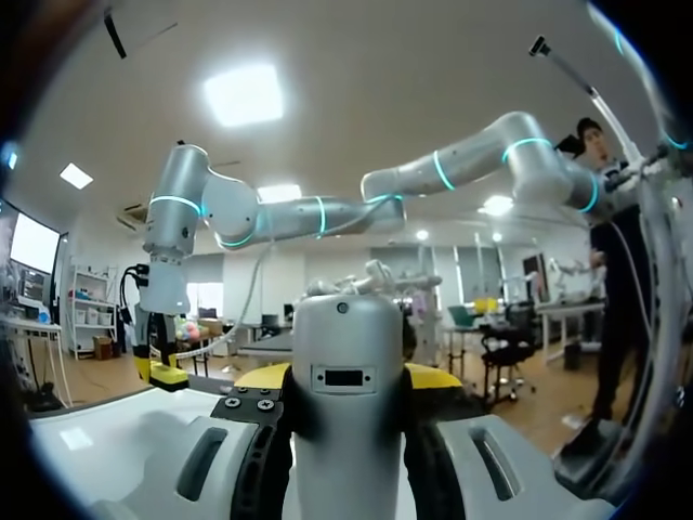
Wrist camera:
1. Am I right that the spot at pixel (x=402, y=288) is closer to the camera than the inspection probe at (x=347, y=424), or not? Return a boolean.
False
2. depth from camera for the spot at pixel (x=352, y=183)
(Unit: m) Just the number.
3.011
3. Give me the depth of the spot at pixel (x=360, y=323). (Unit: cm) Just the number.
8.3
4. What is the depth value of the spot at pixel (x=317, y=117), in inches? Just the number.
71.3
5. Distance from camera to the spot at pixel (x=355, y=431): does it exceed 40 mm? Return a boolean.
True
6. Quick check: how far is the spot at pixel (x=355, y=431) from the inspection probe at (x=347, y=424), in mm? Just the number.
5
